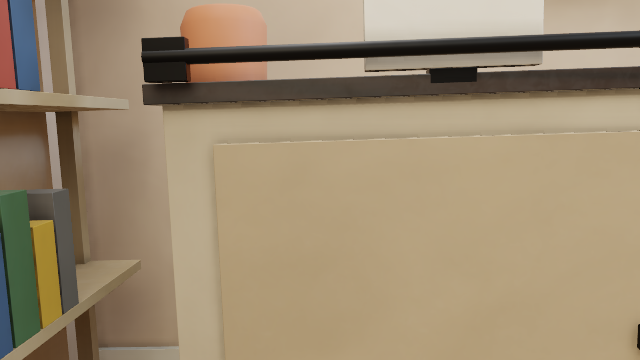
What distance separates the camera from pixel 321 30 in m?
1.732

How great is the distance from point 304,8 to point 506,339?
47.78 inches

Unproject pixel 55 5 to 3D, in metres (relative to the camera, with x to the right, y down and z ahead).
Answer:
(-0.772, -0.509, 1.496)

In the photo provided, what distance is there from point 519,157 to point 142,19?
1.348 metres

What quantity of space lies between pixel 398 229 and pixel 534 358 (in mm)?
380

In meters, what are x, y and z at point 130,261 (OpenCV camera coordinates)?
(-0.592, 0.254, 1.601)

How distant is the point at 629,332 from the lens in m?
1.014

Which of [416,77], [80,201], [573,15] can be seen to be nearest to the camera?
[416,77]

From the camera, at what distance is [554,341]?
3.352 ft

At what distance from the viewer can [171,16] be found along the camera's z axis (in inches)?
68.64

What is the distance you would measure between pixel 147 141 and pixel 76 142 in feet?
0.906

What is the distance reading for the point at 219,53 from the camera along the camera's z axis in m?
0.930

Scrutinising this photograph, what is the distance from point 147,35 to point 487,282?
1372 millimetres

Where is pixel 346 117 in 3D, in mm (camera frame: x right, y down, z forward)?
(52, -122, 1000)

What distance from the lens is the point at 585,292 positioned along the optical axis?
1.008m

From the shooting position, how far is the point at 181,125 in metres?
1.013

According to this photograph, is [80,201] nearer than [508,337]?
No

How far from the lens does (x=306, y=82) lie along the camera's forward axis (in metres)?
0.975

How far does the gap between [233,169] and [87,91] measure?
105.0 cm

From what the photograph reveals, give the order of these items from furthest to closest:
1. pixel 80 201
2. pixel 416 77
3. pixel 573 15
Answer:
pixel 573 15 → pixel 80 201 → pixel 416 77

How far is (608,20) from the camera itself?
1.696m

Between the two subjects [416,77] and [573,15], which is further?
[573,15]

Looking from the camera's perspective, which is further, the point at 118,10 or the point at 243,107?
the point at 118,10
